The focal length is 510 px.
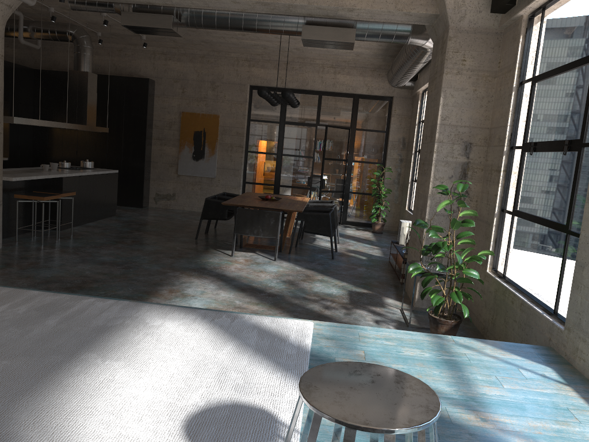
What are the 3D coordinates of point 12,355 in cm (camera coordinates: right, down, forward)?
(-149, 71, 269)

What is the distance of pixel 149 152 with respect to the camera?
482 inches

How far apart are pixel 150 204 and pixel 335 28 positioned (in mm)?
7694

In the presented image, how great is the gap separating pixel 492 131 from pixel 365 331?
121 inches

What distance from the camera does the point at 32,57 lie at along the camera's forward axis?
484 inches

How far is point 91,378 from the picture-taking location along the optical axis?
253 cm

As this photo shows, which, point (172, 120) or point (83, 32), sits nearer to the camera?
point (83, 32)

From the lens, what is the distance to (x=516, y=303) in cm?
435

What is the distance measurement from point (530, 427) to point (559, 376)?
32.4 inches

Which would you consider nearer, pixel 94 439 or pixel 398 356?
pixel 94 439

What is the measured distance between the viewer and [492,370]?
10.2 ft

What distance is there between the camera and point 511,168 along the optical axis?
16.4 ft

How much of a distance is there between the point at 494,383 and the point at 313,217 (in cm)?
540

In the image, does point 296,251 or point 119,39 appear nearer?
point 296,251

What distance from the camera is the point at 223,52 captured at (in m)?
11.9

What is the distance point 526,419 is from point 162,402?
69.8 inches

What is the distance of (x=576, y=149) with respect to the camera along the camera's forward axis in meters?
3.69

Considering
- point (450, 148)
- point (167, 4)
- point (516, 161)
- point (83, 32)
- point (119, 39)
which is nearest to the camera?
point (516, 161)

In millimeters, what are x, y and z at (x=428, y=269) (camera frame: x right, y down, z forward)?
(1364, 488, 5180)

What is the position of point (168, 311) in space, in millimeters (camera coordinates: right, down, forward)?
(-896, 643, 3621)

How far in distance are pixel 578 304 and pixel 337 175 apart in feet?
29.5

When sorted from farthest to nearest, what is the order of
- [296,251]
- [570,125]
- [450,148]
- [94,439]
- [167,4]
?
[296,251] → [167,4] → [450,148] → [570,125] → [94,439]

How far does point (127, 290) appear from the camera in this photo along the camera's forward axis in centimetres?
556
